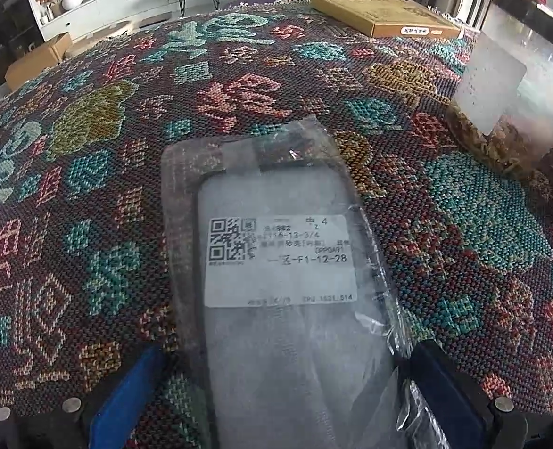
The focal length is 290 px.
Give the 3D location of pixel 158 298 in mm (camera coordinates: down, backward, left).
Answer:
(31, -116, 52)

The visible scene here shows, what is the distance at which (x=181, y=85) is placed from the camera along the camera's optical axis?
0.666ft

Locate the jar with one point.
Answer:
[527,90]

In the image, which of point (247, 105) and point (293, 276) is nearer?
point (293, 276)

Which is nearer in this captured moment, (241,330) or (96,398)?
(96,398)

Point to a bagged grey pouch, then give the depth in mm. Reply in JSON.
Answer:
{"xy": [282, 312], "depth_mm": 96}

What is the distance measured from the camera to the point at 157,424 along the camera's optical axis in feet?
0.286

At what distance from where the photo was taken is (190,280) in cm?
10.9

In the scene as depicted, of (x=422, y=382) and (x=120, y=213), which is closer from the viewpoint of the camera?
(x=422, y=382)

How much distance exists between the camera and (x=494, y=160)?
14.8cm

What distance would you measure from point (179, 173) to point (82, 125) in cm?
12.9

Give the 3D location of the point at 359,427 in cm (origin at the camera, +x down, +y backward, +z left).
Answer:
(6.5, -7.5, -2.7)

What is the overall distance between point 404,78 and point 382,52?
1.97 inches

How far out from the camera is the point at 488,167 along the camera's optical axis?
0.508 ft

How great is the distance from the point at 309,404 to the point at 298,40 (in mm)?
290

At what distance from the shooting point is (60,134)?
186 millimetres

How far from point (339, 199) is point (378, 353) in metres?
0.066

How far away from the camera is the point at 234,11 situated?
0.995 ft

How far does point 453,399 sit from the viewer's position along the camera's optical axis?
0.063m
